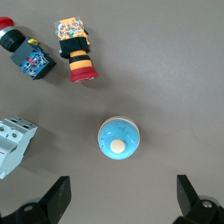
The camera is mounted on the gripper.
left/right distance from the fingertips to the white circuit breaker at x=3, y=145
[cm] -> 15.3cm left or so.
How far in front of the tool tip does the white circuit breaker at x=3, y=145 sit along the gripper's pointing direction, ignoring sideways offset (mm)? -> The white circuit breaker at x=3, y=145: 63mm.
